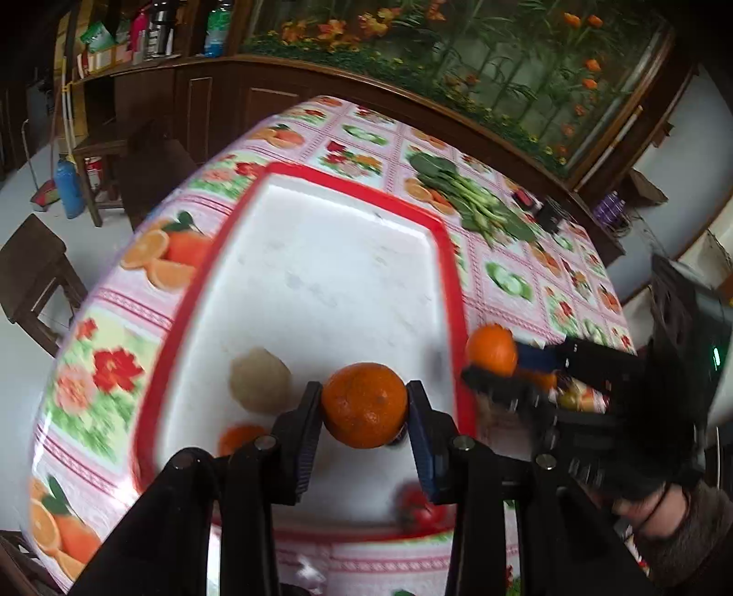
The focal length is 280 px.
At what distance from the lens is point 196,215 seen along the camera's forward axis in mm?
210

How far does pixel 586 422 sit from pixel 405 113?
49.53 inches

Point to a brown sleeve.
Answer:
(687, 527)

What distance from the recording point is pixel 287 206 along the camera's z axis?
0.258m

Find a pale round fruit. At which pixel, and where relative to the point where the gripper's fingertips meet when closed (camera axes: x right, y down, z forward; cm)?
(260, 381), offset (-5.4, 0.0, 1.0)

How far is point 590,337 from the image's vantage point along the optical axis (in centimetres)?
36.1

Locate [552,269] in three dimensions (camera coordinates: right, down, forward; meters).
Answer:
(0.337, -0.083, 0.414)

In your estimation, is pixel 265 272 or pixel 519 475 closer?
pixel 519 475

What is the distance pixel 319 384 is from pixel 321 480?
80mm

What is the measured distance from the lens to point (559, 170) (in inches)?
41.90

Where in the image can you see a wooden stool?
(32, 280)

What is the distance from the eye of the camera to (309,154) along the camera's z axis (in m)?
0.327

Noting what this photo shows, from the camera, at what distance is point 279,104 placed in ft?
3.082

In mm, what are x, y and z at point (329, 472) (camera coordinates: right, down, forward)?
(-21, 97, 154)

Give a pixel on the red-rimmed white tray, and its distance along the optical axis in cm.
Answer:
(451, 280), 25.4 cm

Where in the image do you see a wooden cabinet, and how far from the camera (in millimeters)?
[220, 101], 893 millimeters

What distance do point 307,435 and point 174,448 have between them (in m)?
0.110

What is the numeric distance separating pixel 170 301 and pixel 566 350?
0.280 metres

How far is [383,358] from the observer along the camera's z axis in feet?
0.687

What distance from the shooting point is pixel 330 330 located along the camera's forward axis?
8.10 inches

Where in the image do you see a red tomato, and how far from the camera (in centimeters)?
[419,509], 13.4 centimeters

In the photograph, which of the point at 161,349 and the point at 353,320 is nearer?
the point at 161,349

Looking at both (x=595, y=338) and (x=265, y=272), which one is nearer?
(x=265, y=272)
